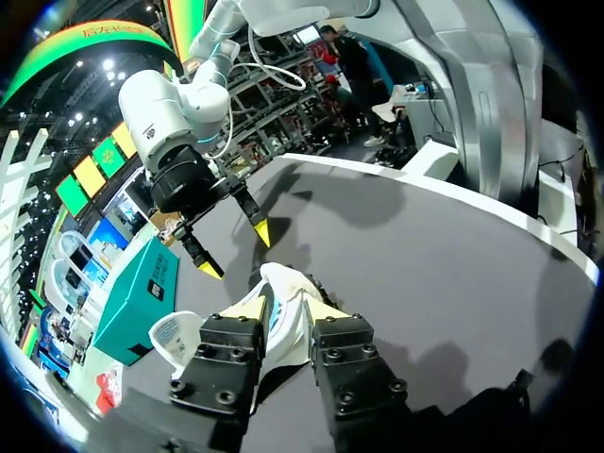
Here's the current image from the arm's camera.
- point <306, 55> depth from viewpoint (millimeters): 1893
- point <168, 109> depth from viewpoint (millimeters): 209
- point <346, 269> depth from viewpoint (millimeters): 288
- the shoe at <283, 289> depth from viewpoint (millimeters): 179
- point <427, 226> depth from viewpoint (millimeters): 258
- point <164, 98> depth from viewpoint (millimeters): 206
